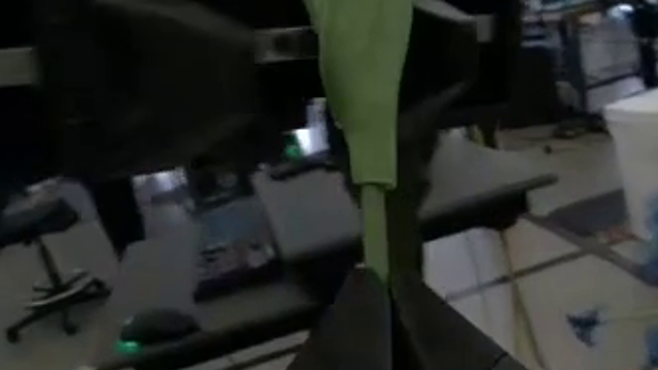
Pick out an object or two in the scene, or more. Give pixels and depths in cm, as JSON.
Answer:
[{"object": "green leafy stem", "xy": [376, 64], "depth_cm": 11.6}]

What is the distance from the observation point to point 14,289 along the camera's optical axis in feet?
13.715

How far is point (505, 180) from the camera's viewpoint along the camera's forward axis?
1.053 meters

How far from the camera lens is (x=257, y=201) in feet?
4.700

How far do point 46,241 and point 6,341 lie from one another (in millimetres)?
662

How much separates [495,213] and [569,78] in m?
4.243

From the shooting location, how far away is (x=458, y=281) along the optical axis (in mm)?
2898

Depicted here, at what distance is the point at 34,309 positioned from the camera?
363.1 centimetres

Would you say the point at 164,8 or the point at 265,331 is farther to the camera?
the point at 265,331

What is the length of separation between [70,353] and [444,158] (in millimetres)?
2593

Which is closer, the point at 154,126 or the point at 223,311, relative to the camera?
the point at 154,126

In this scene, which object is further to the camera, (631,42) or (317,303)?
(631,42)

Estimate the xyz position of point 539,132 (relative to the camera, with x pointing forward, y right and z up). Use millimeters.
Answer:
(4939, 1600, 399)

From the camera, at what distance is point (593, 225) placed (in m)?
3.134

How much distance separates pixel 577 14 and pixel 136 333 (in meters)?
4.706

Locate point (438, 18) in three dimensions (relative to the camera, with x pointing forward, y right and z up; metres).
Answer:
(0.128, 0.022, 0.033)

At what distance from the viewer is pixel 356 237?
972 mm

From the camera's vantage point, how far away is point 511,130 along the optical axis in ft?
16.853
